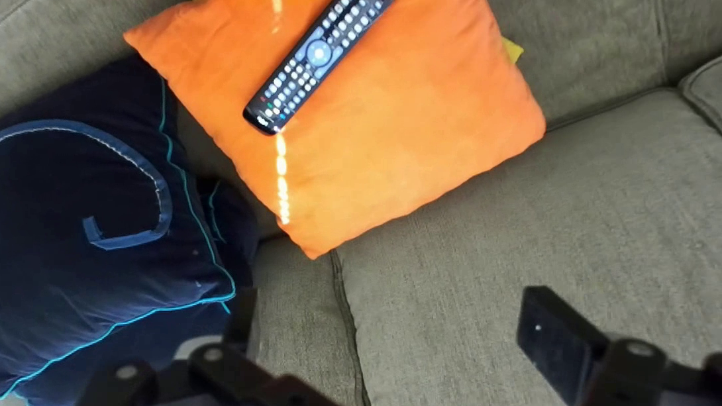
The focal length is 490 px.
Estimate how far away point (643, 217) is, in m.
0.623
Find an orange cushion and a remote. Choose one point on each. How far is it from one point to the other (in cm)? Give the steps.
Orange cushion: pixel (420, 113), depth ≈ 57.2 cm
Remote: pixel (346, 18), depth ≈ 51.2 cm
Difference across the image ≈ 12.5 cm
Depth difference = 57.2 - 51.2 = 6.0 cm
Straight-line distance = √(difference across the image² + depth difference²) = √(12.5² + 6.0²) = 13.9 cm
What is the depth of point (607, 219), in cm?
64.0
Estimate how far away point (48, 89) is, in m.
0.785
